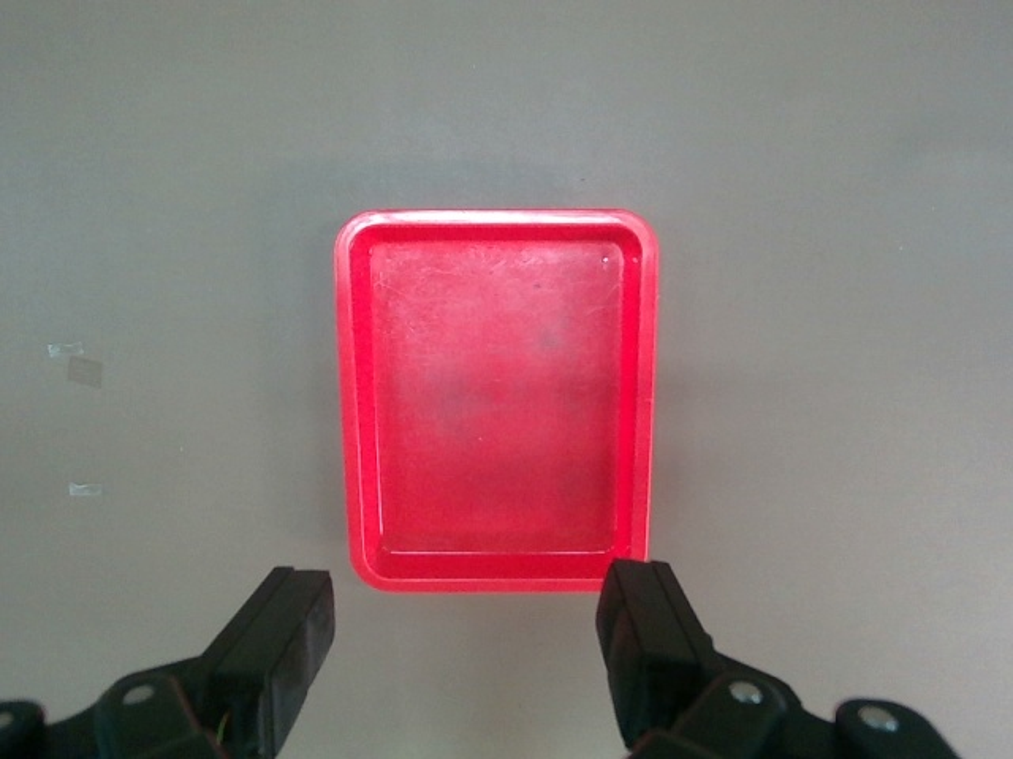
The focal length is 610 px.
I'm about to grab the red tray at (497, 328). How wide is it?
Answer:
around 26.4 centimetres
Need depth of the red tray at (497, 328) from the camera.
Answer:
around 53.6 centimetres
